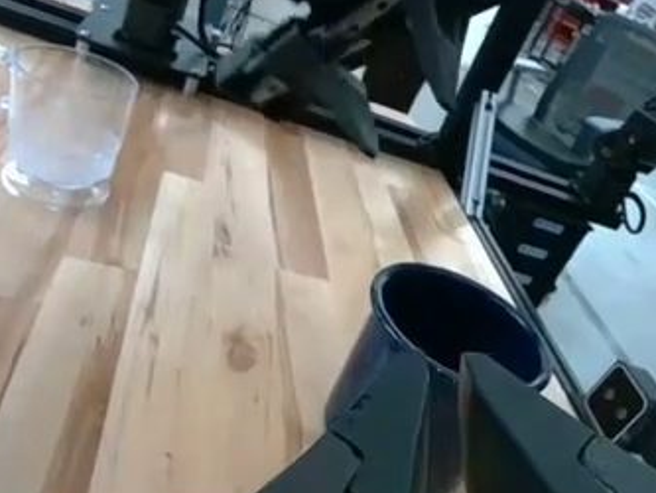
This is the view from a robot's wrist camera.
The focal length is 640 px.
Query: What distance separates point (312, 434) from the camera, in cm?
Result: About 34.7cm.
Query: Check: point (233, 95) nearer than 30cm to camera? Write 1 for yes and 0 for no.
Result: 0
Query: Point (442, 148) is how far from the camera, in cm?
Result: It's about 80.0cm away.
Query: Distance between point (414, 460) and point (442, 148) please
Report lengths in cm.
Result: 76.0cm or so.
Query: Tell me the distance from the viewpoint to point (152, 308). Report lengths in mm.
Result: Around 390mm.
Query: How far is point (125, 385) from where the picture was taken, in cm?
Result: Roughly 33.2cm from the viewpoint.
